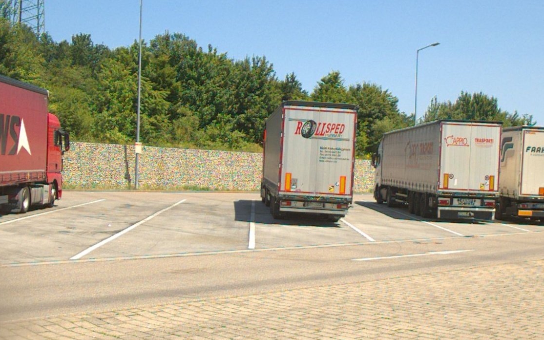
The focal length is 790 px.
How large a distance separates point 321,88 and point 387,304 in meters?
62.5

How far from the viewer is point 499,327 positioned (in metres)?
8.07

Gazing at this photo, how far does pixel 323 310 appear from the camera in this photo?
8652 millimetres

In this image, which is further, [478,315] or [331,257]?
[331,257]

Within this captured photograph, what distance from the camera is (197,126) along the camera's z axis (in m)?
55.9

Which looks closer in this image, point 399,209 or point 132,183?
point 399,209

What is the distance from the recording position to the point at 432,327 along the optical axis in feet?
26.0

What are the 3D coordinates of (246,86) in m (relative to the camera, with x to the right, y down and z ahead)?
(-1.92, -6.07, 60.41)

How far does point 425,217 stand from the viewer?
112 ft

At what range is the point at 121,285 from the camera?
37.2 feet

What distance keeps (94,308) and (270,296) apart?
2067mm

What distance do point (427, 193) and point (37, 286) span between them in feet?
83.0

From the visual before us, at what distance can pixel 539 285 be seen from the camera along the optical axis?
11.4 m

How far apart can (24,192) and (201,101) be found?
32409 millimetres

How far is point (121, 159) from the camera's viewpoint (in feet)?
158

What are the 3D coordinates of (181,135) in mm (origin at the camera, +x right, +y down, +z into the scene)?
(-6063, -2245, 53109)

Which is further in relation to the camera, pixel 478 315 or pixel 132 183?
pixel 132 183

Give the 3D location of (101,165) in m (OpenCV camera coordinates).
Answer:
(-10.15, -0.27, 46.89)

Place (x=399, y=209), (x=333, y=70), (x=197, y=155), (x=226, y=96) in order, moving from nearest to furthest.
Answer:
(x=399, y=209) < (x=197, y=155) < (x=226, y=96) < (x=333, y=70)

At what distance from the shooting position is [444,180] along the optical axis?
1268 inches

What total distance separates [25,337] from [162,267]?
7251mm

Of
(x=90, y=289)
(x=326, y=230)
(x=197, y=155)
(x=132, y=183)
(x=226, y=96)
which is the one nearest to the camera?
(x=90, y=289)

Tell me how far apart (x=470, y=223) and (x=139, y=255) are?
18.9m
